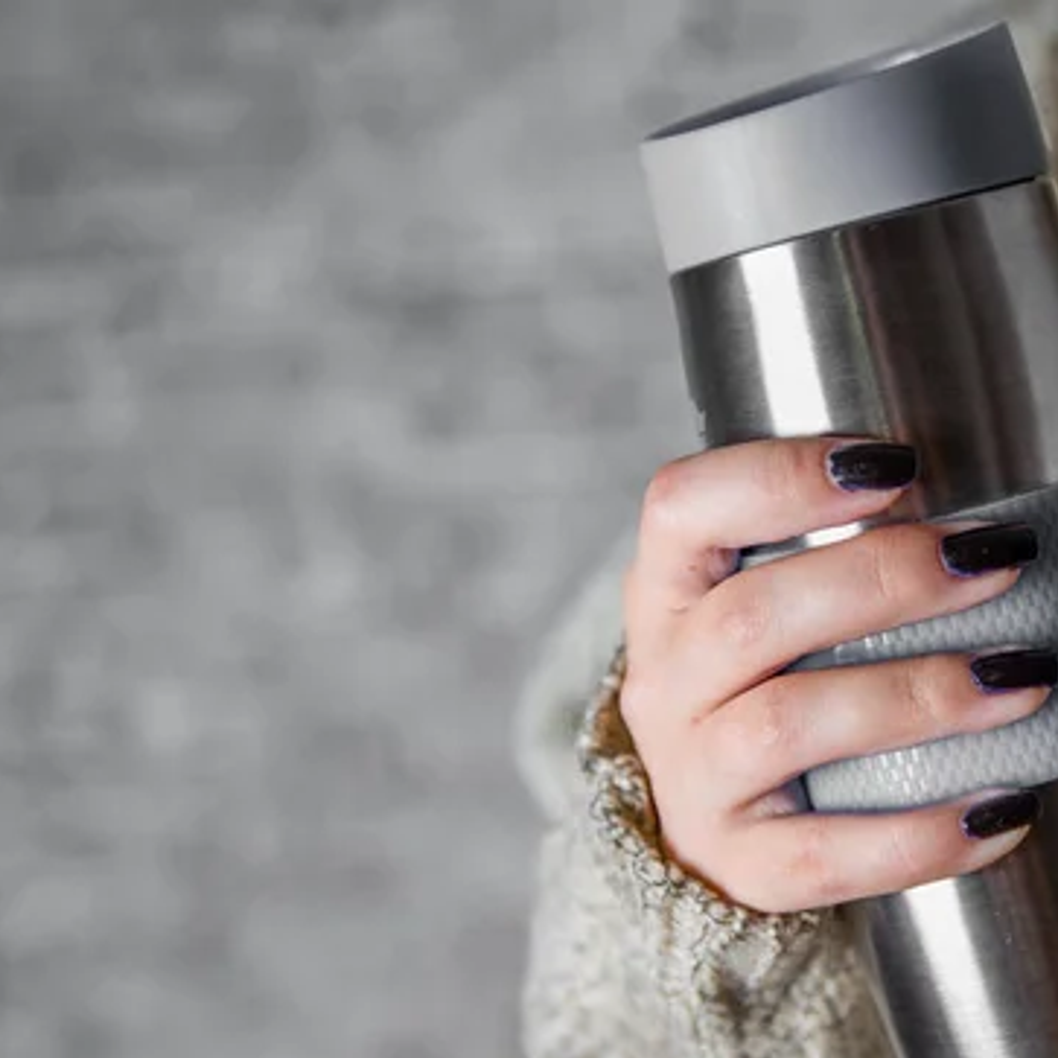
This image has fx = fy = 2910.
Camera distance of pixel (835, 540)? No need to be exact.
about 535 mm
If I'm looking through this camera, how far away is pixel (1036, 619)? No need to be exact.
about 531 mm
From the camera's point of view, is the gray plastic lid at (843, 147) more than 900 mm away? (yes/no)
no
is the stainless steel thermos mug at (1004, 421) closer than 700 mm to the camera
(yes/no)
yes
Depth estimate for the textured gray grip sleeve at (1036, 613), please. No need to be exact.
about 531 mm
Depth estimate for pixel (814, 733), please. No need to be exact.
about 542 mm
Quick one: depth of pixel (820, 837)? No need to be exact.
about 554 mm
